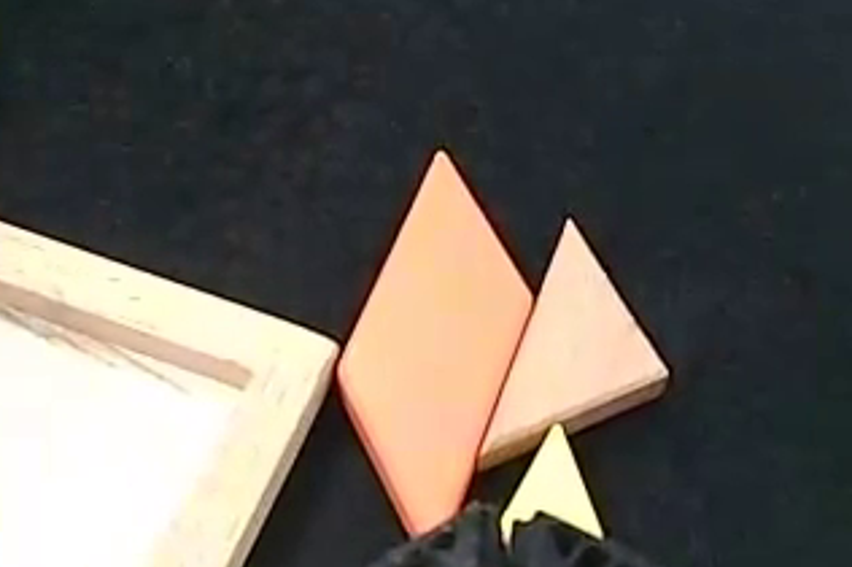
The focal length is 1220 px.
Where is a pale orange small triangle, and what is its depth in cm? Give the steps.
Location: (586, 365)
Opposite edges: (522, 343), (656, 393)
Size in pixels = sqrt((656 - 522)^2 + (393 - 343)^2) = 143 px
Actual size ≈ 2.2 cm
Distance from the camera = focal length * actual size / size in pixels = 1220 * 2.2 / 143 = 18.8 cm
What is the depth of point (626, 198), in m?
0.22
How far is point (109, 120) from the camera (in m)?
0.20
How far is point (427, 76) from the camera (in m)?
0.22
